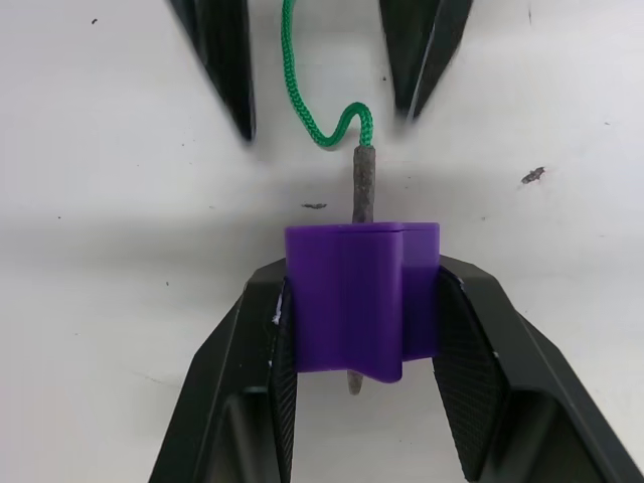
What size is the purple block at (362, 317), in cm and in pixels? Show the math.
Real span ≈ 2.9 cm
Endpoints: (362, 223), (362, 374)
Apparent span = 374 − 223 = 151 px
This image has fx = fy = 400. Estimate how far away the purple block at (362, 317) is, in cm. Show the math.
Distance from the camera = focal length × real span ÷ apparent span = 400 × 2.9 ÷ 151 = 7.7 cm
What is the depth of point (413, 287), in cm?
7.9
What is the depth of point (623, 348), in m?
0.10
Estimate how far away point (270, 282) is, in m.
0.08
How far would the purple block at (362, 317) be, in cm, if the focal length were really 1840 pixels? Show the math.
Distance from the camera = focal length × real span ÷ apparent span = 1840 × 2.9 ÷ 151 = 35.3 cm
